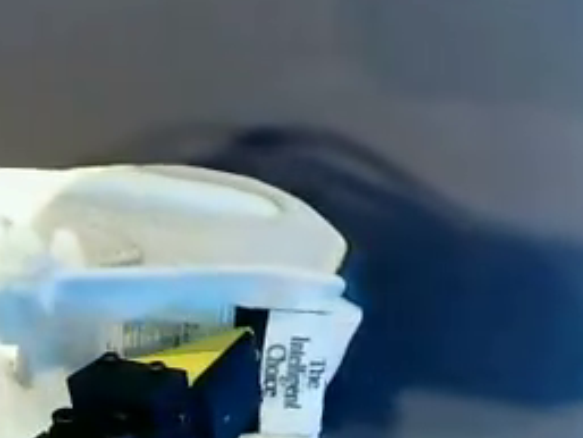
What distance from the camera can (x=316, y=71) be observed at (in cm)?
20.5

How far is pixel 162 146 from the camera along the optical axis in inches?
7.17

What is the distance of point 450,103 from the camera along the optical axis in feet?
0.739

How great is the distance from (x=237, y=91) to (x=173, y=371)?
0.430 ft

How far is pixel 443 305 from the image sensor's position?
0.212 meters

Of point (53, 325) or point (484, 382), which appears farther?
point (484, 382)

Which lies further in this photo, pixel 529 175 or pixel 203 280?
pixel 529 175

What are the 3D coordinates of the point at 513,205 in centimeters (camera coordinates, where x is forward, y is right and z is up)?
(23.1, 11.6, 0.6)

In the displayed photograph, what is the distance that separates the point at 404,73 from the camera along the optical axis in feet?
0.717

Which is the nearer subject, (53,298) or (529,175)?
(53,298)

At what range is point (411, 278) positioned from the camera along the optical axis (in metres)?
0.208

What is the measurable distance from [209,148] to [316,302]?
9.0cm

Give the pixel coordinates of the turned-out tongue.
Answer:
(282, 389)

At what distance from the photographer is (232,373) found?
0.106m

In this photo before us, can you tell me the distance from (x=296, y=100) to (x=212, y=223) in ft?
0.302

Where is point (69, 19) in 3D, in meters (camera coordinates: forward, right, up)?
(0.173, -0.099, 0.077)

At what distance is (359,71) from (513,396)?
0.181 m

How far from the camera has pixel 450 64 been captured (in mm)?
228
